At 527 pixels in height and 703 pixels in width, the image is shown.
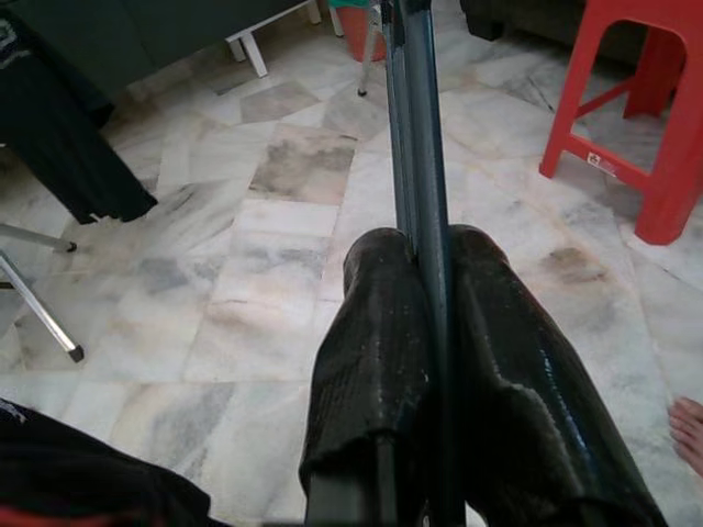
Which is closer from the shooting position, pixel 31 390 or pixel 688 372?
pixel 688 372

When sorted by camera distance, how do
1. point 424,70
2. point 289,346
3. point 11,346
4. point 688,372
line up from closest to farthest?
point 424,70, point 688,372, point 289,346, point 11,346

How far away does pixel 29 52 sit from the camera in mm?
776

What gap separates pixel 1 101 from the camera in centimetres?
85.5

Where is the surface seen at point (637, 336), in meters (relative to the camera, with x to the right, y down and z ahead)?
(0.499, 0.139, 0.764)

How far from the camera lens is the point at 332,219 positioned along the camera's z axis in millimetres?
1131

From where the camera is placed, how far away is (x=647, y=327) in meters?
0.769

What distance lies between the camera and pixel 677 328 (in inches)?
29.85

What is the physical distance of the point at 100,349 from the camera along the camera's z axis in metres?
1.054

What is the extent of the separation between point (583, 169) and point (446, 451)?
111.4cm

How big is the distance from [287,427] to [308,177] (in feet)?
2.317

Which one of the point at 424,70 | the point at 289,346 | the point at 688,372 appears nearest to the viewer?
the point at 424,70

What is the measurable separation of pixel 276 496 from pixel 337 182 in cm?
77.7

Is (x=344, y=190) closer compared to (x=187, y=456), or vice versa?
(x=187, y=456)

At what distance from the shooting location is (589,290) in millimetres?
834

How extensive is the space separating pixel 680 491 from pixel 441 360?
2.540 feet

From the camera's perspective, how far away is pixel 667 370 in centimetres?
72.0

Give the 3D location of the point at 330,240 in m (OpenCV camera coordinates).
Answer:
(-0.051, -0.039, 1.082)

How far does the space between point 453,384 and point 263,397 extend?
86.0cm

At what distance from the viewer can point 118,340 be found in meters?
1.058

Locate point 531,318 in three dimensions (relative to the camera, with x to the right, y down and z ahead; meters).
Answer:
(0.026, 0.009, 0.063)

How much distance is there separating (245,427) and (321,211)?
1.847 ft
